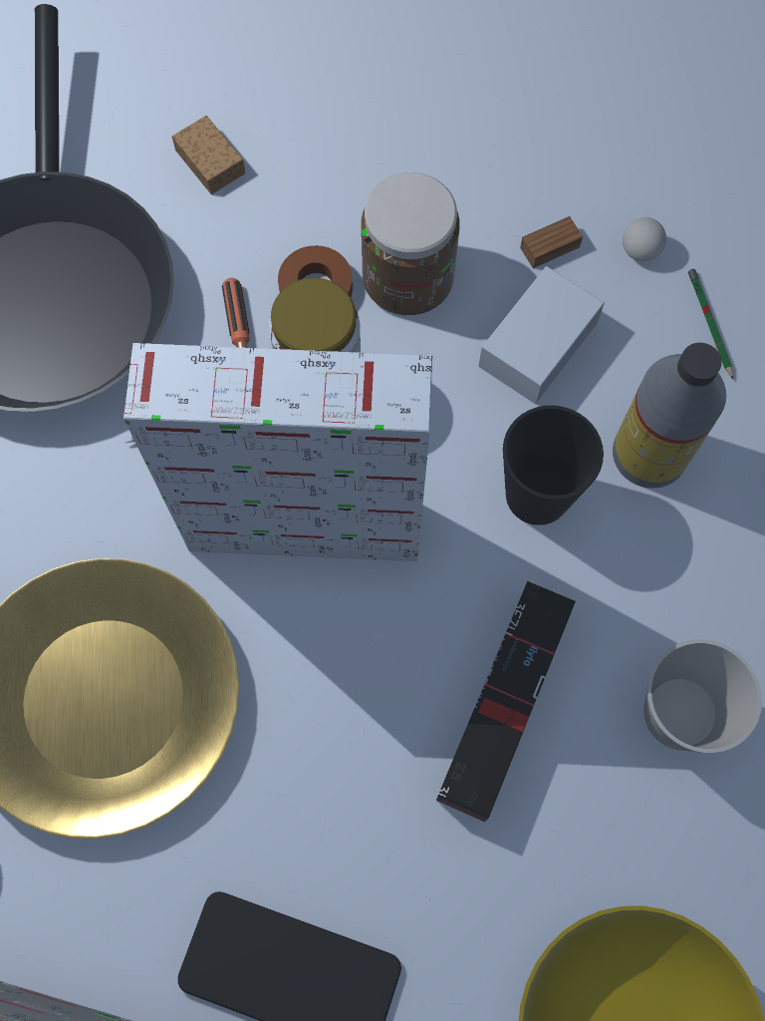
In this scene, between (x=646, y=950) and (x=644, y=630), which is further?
(x=644, y=630)

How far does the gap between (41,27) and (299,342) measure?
437 millimetres

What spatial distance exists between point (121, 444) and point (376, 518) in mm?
273

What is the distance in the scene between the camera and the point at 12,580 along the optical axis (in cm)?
104.4

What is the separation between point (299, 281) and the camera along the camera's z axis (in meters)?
1.001

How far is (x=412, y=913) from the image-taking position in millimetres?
956

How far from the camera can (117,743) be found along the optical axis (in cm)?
99.5

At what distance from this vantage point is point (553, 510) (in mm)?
1006

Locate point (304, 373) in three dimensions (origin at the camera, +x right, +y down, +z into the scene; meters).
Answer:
(-0.051, -0.089, 0.793)

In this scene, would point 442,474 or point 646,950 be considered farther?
point 442,474

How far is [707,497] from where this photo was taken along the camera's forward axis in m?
1.070

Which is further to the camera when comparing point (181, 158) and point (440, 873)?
point (181, 158)

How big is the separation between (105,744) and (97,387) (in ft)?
1.047

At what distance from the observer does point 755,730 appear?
1.003 m

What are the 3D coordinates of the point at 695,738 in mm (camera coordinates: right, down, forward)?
(255, 185, 997)

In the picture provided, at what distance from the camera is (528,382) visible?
1.071m

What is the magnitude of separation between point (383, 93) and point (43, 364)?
0.428 meters

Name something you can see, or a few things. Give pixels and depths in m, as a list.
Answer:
- box [540,334]: 1.077 m
